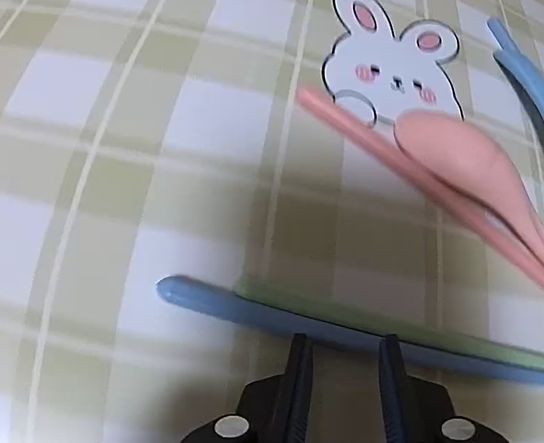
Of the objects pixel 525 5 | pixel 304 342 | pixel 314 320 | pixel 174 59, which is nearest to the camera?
pixel 304 342

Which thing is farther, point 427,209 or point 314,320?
point 427,209

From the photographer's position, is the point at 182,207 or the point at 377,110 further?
the point at 377,110

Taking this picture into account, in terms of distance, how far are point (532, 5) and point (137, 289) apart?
1.088ft

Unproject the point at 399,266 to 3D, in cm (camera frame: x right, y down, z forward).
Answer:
(4.6, 1.6, 15.0)

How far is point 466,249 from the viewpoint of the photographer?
15.9 cm

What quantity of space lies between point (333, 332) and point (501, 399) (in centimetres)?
7.4

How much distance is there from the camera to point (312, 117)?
0.541 feet

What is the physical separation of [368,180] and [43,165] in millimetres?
118

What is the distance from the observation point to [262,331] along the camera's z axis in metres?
0.131

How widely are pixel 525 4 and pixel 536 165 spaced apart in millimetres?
162

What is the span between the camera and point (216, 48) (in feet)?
0.549

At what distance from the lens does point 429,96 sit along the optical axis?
7.31 inches

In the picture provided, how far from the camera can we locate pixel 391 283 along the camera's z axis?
0.146 metres

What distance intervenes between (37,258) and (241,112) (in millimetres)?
89

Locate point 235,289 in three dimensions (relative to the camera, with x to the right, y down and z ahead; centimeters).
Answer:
(-1.2, 2.1, 13.4)

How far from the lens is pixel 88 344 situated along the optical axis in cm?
11.7

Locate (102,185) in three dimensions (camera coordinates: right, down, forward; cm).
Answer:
(-5.7, -1.2, 13.6)

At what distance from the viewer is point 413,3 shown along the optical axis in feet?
0.696

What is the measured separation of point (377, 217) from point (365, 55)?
8.1cm

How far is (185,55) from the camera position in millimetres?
162

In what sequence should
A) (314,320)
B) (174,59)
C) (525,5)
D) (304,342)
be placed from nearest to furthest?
(304,342), (314,320), (174,59), (525,5)

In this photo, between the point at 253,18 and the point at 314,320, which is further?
the point at 253,18
